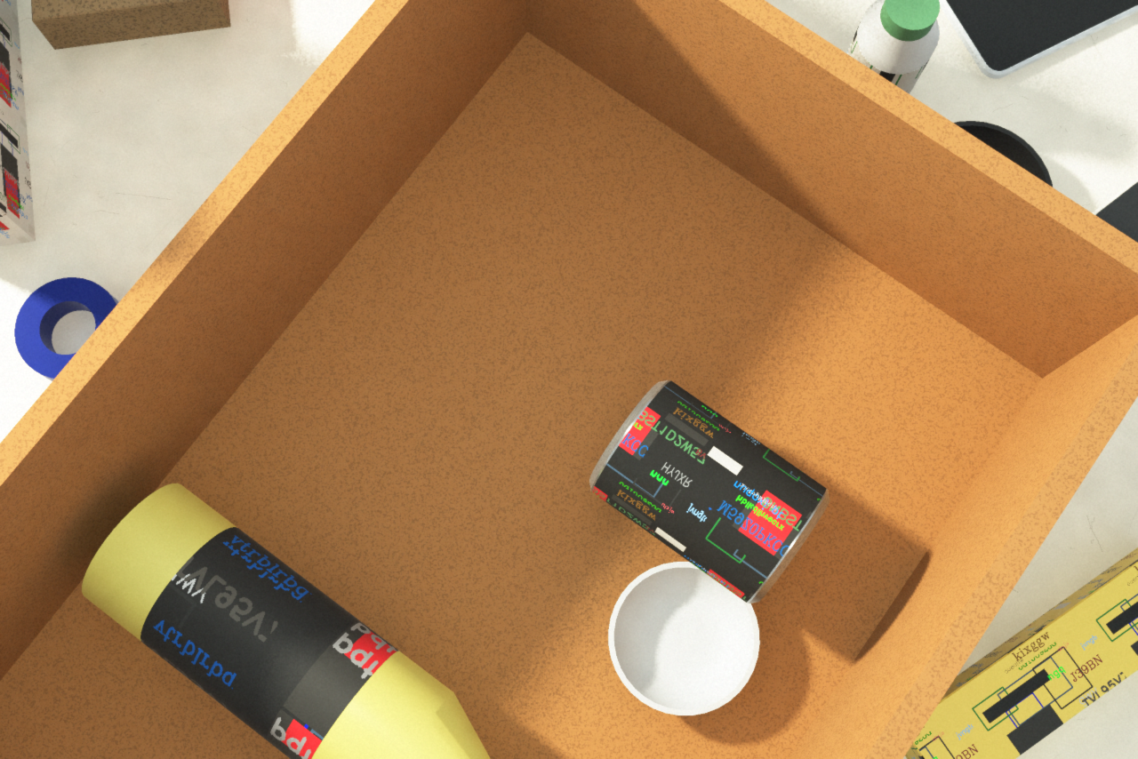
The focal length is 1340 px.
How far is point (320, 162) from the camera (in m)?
0.677
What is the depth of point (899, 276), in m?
0.785
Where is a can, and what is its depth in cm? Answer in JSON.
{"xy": [709, 491], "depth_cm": 68.0}
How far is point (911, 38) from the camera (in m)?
0.741
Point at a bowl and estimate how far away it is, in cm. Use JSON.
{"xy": [683, 640], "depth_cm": 73.8}
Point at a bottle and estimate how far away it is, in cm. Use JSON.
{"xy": [897, 39], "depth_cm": 74.4}
